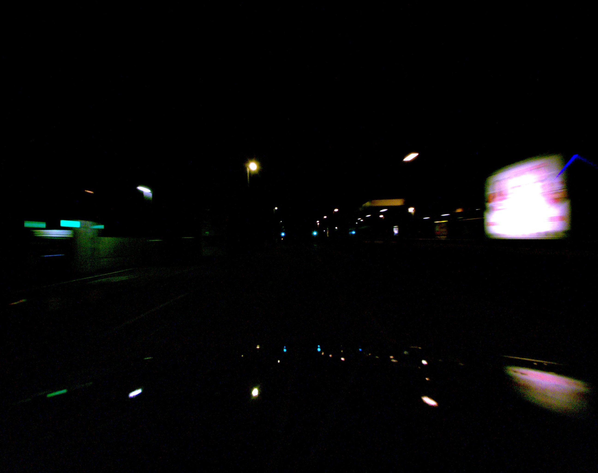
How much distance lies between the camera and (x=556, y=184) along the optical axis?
386 centimetres

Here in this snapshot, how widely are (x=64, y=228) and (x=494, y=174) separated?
14.0m

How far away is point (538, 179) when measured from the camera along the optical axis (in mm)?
4159

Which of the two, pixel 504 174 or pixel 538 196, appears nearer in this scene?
pixel 538 196

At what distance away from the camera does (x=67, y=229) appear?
7.99 metres

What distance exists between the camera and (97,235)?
857 centimetres

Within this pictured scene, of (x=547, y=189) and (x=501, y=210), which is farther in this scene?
(x=501, y=210)

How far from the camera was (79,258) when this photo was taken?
835 cm

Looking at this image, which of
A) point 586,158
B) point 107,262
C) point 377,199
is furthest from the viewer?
point 586,158

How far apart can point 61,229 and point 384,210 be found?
16941 millimetres

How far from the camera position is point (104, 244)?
10.6 metres

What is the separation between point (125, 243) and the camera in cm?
1134

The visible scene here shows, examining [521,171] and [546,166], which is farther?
[521,171]

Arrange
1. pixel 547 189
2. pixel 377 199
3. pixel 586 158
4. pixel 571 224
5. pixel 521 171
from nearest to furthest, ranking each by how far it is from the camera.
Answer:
pixel 571 224
pixel 547 189
pixel 521 171
pixel 377 199
pixel 586 158

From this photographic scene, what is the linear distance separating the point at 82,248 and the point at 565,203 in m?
14.4

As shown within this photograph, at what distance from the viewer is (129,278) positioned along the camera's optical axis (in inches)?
334

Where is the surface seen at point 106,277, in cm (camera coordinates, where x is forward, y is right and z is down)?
(887, -819, 162)

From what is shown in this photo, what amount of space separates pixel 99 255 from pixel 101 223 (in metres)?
16.9

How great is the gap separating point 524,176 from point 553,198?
729 millimetres

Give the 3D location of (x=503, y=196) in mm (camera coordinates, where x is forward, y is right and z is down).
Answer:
(4860, 4718, -980)

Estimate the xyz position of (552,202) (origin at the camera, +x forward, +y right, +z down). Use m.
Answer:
(3.93, 4.73, -0.68)

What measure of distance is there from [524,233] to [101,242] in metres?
15.8

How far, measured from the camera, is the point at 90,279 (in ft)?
27.3
